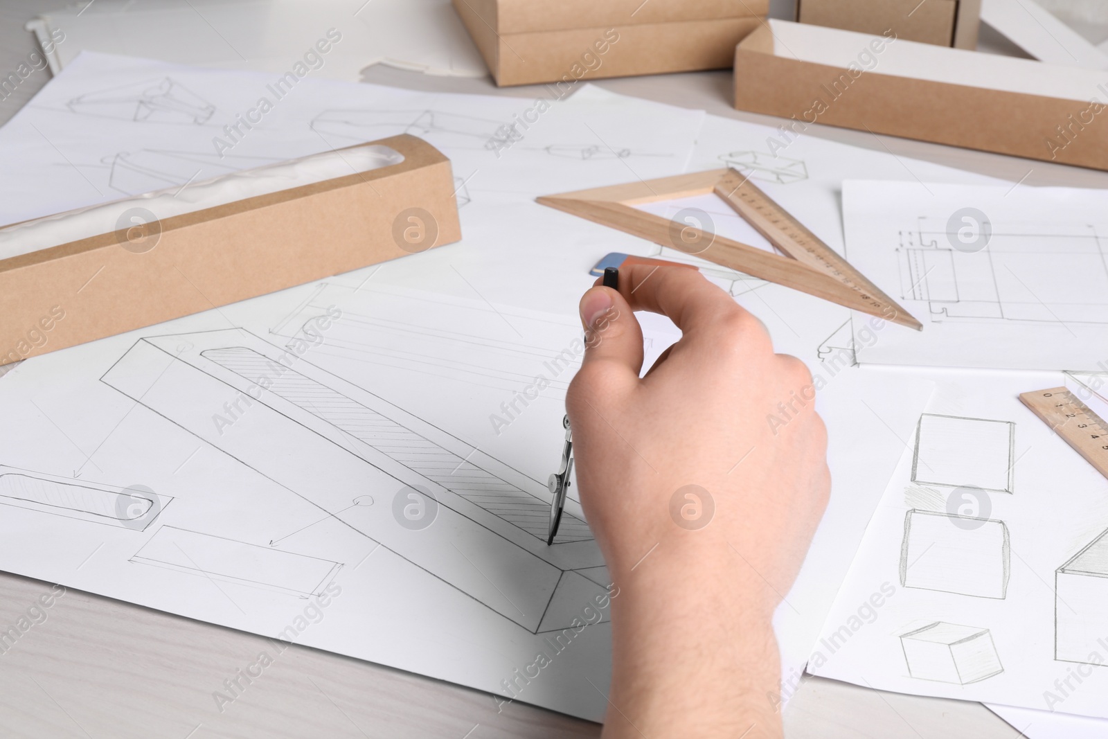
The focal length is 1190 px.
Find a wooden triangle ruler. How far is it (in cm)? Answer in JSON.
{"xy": [729, 251], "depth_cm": 60.1}
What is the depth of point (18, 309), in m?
0.54
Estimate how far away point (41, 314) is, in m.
0.54
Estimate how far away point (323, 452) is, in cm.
49.5
